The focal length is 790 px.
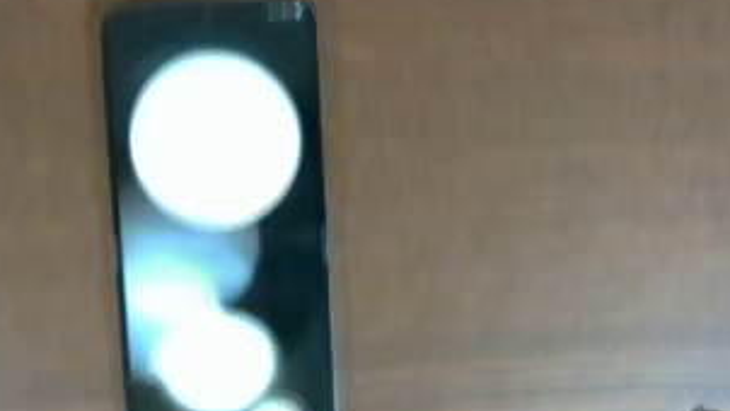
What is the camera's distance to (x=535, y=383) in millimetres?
280

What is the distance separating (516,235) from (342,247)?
0.197 ft

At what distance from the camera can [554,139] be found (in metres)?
0.273

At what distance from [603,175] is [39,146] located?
0.193 metres

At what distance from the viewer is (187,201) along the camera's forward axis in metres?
0.259

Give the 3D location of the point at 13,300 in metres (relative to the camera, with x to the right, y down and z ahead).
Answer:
(-0.121, 0.033, 0.263)

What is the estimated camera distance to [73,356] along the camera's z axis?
0.267 meters

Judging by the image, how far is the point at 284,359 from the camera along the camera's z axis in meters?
0.267

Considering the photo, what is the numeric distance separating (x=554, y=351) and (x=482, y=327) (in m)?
0.027

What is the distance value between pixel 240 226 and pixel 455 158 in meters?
0.076

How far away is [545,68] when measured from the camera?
27.0 cm

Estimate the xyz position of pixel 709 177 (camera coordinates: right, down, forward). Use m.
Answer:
(0.119, -0.010, 0.278)

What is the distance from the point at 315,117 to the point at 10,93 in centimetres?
10.4

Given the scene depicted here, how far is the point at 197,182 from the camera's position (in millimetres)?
259

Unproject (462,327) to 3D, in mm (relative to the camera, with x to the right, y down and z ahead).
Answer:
(33, 42, 276)

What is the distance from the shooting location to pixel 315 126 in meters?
0.261

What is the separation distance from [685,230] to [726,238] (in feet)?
0.049

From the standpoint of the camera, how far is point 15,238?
262mm
